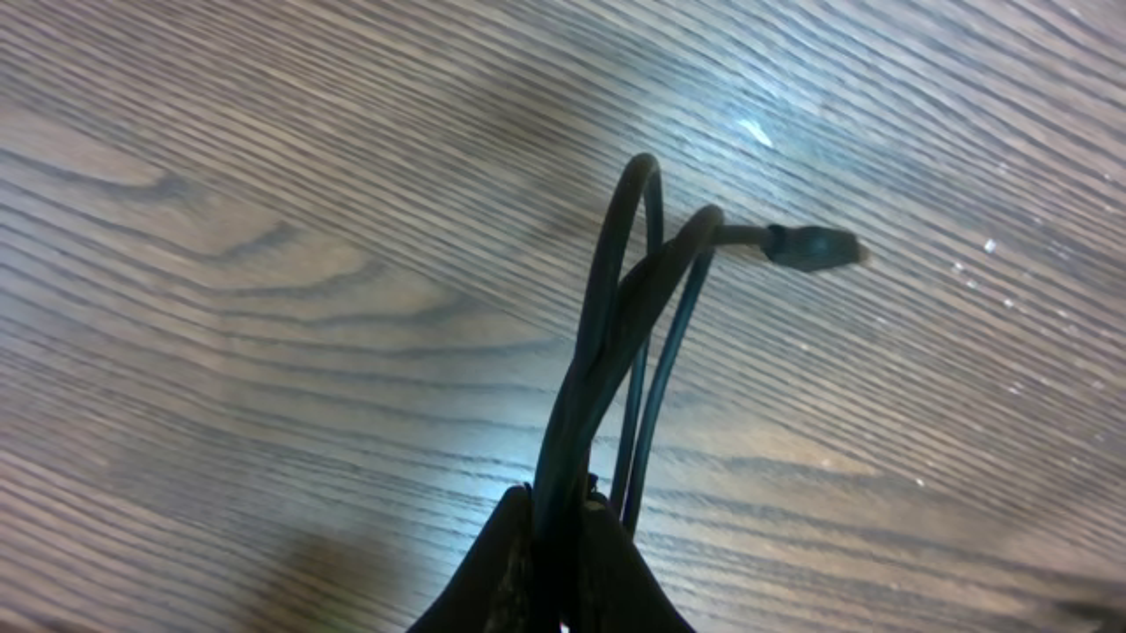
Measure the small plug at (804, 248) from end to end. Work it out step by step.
Physical size ≈ 3.2 cm
Endpoints: (762, 247), (866, 251)
Size in pixels = √((866 - 762)² + (251 - 247)²) = 104 px
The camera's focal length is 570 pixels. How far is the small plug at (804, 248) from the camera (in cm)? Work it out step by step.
Distance = focal length × physical size / size in pixels = 570 × 3.2 / 104 = 17.5 cm
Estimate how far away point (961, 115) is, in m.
0.17
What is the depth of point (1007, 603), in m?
0.20
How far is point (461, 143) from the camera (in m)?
0.17
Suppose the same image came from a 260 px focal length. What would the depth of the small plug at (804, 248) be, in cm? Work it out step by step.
Distance = focal length × physical size / size in pixels = 260 × 3.2 / 104 = 8.0 cm
